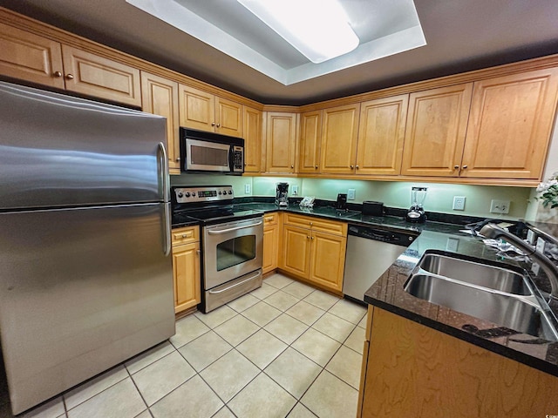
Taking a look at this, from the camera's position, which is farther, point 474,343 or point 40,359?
point 40,359

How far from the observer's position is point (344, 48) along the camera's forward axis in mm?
1682

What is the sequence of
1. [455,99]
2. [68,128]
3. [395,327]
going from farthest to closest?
[455,99], [68,128], [395,327]

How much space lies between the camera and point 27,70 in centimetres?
134

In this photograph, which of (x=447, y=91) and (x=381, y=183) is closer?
(x=447, y=91)

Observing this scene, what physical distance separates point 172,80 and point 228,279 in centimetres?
191

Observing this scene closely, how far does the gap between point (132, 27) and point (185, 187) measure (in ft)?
4.29

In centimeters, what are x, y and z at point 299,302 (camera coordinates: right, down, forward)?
(22, 100, 239)

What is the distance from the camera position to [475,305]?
3.47ft

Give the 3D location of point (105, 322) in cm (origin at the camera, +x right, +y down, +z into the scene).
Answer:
(-110, 72, 142)

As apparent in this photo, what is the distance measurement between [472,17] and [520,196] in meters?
1.49

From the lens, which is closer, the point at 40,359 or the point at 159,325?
the point at 40,359

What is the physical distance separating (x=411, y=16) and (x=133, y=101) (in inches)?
83.5

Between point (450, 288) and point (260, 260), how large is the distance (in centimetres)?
184

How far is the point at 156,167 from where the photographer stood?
151 centimetres

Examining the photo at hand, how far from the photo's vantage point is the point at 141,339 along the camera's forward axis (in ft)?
5.25

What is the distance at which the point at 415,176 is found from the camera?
6.98 feet

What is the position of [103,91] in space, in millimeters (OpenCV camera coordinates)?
(-1260, -848, 1607)

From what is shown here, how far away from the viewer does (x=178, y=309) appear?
197 centimetres

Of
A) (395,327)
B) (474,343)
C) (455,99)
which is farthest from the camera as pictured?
(455,99)

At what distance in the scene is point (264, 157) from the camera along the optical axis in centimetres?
289

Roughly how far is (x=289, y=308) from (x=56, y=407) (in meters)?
1.70

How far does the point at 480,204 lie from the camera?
6.80 feet
